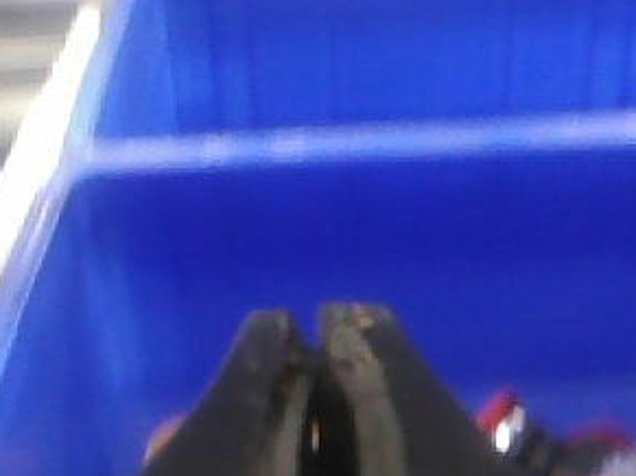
point x=318, y=158 depth - 50.9 cm.
point x=169, y=250 depth value - 53.5 cm.
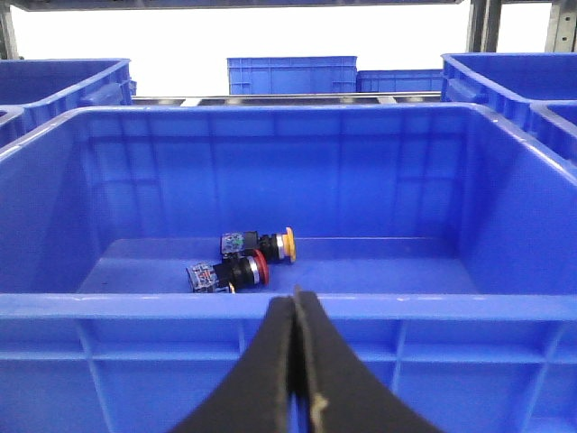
point x=438, y=371 depth - 20.5 cm.
point x=401, y=299 depth value - 18.9 cm.
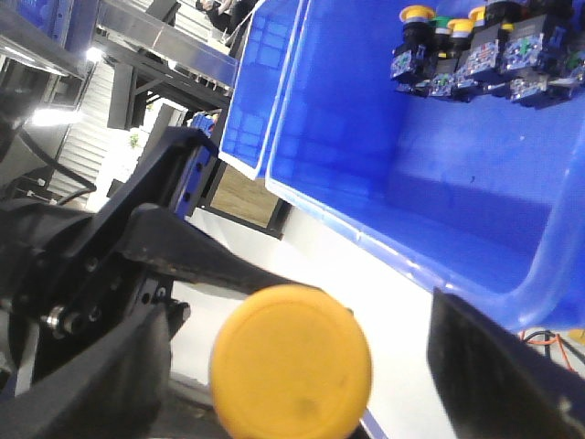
point x=184, y=229 depth - 16.8 cm.
point x=73, y=35 depth value - 84.4 cm.
